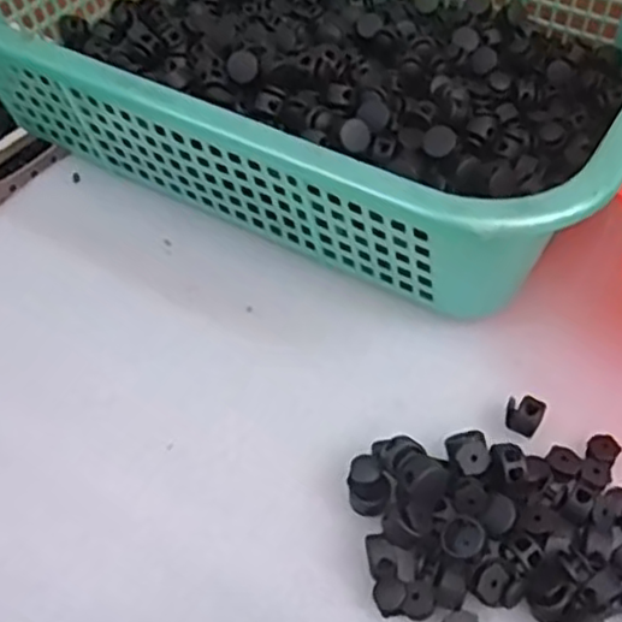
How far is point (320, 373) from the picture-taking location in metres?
0.39

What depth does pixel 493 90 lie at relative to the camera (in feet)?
1.48

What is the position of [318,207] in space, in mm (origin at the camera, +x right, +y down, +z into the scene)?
(4, -47, 370)

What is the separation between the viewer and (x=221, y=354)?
0.40 m

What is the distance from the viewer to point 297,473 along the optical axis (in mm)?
352

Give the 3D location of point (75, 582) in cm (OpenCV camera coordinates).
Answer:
(-9.2, 10.7, 33.2)

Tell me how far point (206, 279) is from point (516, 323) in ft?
0.52

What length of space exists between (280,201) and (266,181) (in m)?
0.01

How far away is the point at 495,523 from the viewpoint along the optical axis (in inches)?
12.44

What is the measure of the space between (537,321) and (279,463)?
13.9 cm

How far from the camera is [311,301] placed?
0.41m

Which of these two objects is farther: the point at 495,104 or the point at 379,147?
the point at 495,104

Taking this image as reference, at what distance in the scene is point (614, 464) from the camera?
0.34m

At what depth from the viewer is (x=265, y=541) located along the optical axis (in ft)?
1.10

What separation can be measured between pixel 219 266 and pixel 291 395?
8.9 centimetres

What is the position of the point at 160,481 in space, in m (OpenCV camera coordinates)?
(-0.064, 0.073, 0.355)

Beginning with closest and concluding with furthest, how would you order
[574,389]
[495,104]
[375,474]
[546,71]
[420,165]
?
[375,474]
[574,389]
[420,165]
[495,104]
[546,71]

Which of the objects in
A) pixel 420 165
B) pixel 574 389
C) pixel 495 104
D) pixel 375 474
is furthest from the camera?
pixel 495 104

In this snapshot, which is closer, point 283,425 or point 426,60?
point 283,425

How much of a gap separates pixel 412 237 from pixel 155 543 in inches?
6.48

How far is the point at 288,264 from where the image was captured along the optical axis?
0.43 meters

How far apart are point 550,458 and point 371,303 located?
118mm

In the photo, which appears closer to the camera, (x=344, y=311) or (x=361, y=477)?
(x=361, y=477)
